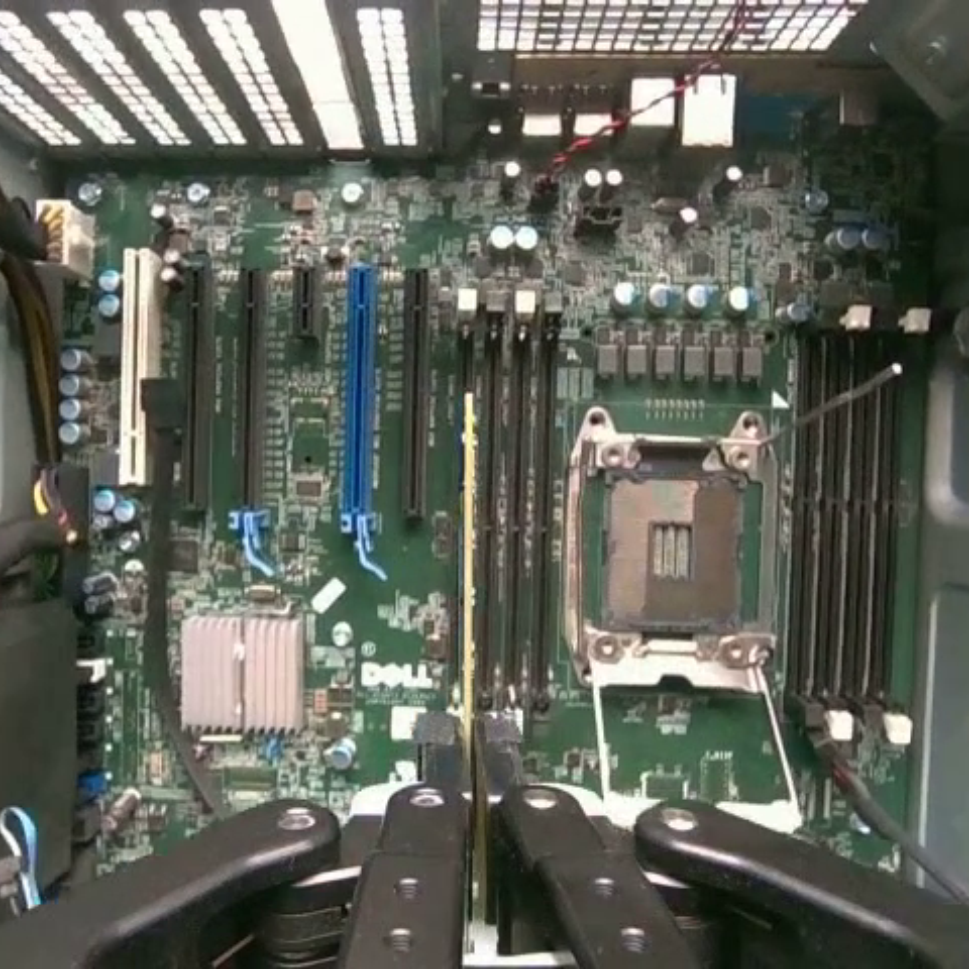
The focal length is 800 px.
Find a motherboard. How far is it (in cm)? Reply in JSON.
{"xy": [554, 443], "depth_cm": 29.5}
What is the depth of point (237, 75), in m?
0.24
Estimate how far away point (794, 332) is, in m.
0.29
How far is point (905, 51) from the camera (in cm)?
23.5
